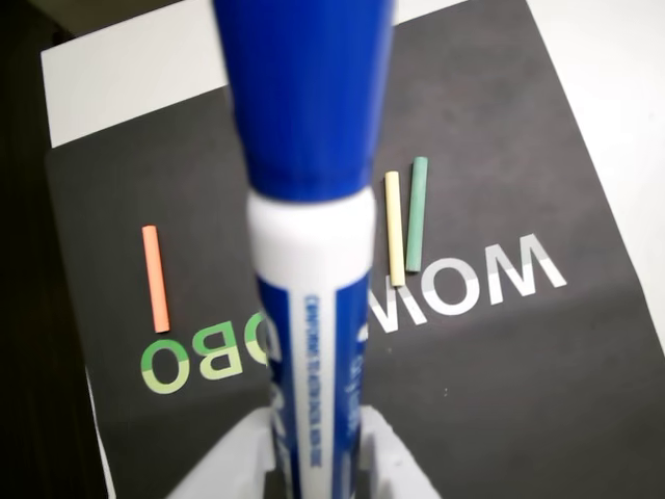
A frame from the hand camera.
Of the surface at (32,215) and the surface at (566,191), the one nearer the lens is the surface at (566,191).
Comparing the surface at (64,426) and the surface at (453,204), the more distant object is the surface at (64,426).
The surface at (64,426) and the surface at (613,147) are 1.240 m apart.
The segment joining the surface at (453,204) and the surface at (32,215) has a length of 1.126 m.
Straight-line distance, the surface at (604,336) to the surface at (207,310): 0.276 m.
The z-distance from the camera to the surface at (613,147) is 0.247 m.
